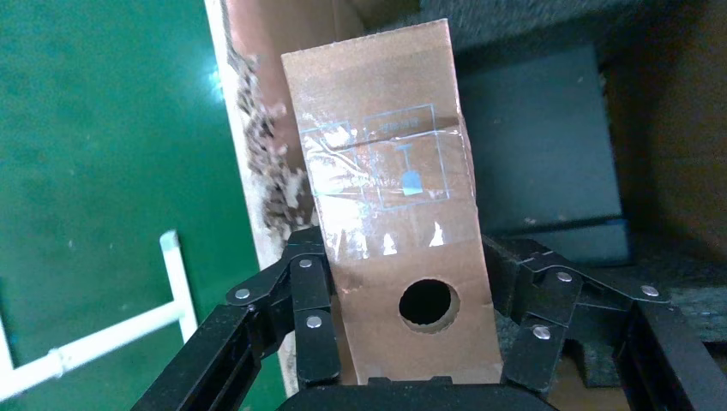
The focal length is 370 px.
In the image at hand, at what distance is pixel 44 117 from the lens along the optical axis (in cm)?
38.5

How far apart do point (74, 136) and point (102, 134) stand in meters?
0.034

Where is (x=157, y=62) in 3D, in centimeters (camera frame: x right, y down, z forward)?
(-20.2, -14.5, 36.1)

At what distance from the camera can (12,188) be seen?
400 millimetres

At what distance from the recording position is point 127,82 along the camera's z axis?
1.205 feet

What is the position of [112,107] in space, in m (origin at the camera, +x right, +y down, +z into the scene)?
(-0.253, -0.103, 0.372)

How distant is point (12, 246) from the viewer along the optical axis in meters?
0.408

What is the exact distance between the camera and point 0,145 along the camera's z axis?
396 millimetres

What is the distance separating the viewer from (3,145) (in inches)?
15.56

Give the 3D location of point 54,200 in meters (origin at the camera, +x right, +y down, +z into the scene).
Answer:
(-0.330, -0.010, 0.393)

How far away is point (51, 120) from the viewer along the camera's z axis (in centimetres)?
38.5

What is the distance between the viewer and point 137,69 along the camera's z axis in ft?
1.199

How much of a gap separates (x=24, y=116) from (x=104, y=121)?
0.313 ft

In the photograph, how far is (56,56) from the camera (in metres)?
0.376
